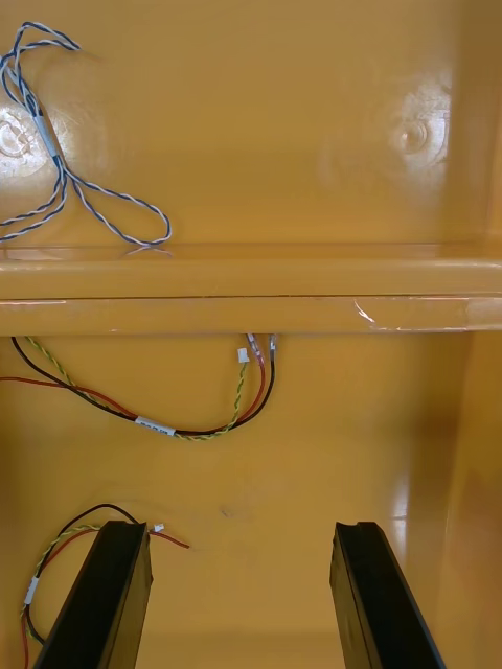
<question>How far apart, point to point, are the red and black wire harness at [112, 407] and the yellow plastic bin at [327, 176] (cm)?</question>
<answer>18</answer>
